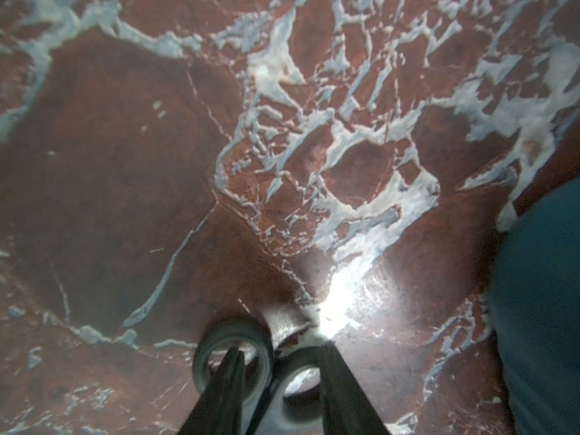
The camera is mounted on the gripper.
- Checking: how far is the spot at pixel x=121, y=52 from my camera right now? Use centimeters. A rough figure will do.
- The spot at pixel x=121, y=52 sits about 7 cm away.
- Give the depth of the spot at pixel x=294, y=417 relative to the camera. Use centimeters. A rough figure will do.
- Around 11 cm.
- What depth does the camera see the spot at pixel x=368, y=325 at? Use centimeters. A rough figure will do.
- The camera is 11 cm from the spot at pixel x=368, y=325.
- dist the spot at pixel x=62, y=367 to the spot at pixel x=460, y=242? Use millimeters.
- About 167 mm, straight-line.
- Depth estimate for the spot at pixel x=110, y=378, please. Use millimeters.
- Close to 100 mm.
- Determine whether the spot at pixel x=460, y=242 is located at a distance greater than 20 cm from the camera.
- no
